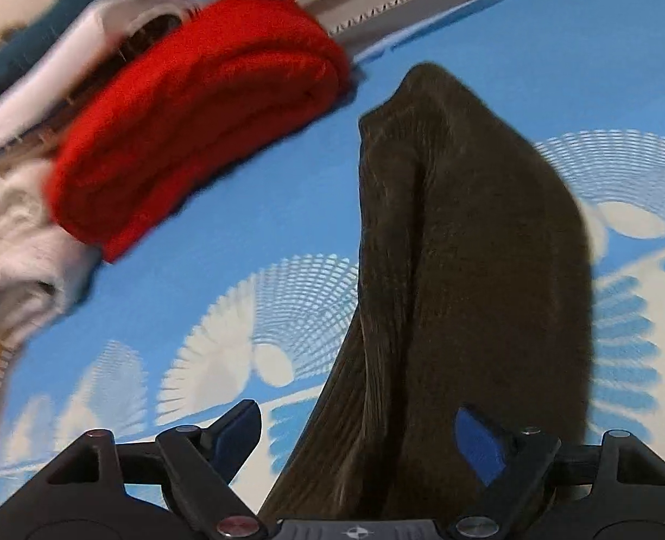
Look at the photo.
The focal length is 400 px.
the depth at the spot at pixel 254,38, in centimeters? Roughly 50 cm.
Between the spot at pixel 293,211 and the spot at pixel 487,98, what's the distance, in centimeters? Roughly 24 cm.
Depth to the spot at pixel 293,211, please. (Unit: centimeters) Roughly 43 cm.
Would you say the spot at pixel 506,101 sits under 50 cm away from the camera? Yes.
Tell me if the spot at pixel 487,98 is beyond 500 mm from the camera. No.
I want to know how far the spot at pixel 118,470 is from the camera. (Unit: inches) Roughly 3 in.
